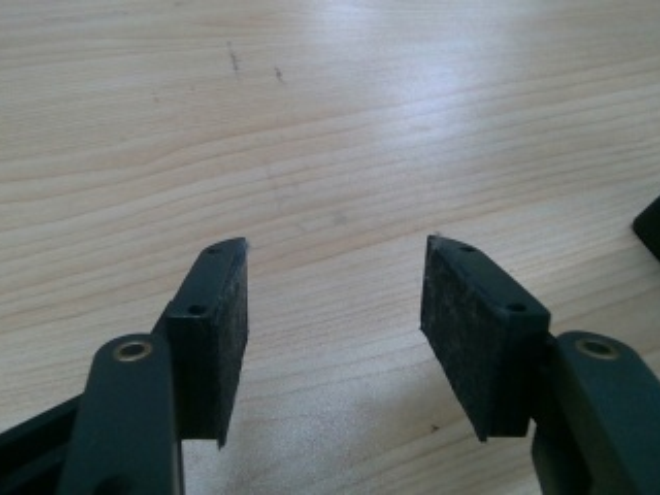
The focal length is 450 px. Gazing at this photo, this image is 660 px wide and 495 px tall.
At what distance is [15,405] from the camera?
0.407ft

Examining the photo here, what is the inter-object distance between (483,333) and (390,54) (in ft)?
0.69

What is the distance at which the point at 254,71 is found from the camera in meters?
0.23

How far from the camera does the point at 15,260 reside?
6.04 inches

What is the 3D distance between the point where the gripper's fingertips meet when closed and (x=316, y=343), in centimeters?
3.8

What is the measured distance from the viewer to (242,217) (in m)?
0.17

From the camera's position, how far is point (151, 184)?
18.0cm

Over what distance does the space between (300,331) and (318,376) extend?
0.053 ft

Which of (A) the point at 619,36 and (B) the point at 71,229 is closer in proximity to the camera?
(B) the point at 71,229

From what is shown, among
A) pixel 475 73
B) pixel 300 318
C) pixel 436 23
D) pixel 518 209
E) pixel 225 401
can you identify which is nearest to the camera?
pixel 225 401

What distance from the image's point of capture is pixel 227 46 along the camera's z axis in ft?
0.81

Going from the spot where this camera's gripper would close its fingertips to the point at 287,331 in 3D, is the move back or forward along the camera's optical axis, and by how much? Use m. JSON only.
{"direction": "forward", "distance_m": 0.032}

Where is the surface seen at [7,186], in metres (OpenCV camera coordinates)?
(-0.134, -0.025, 0.174)

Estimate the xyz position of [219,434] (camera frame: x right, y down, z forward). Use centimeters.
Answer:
(-1.9, 3.3, 7.7)

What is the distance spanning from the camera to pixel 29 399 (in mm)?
125

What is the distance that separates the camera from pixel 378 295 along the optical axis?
156 millimetres

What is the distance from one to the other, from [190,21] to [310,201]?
0.524ft

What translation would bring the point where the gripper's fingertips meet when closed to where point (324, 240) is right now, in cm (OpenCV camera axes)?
(-0.2, -1.0, 5.5)

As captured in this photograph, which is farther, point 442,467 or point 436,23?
point 436,23

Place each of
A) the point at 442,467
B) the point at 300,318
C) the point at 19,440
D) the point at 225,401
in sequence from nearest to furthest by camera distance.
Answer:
the point at 19,440 < the point at 225,401 < the point at 442,467 < the point at 300,318

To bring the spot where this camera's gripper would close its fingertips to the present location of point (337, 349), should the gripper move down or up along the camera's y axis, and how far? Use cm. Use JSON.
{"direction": "down", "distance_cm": 2.5}

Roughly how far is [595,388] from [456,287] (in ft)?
0.10

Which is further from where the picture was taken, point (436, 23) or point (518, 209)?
point (436, 23)

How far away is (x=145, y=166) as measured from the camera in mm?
186

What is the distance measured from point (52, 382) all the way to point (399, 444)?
105mm

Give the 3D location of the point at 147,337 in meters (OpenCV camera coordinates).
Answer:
(-0.029, 0.014, 0.070)
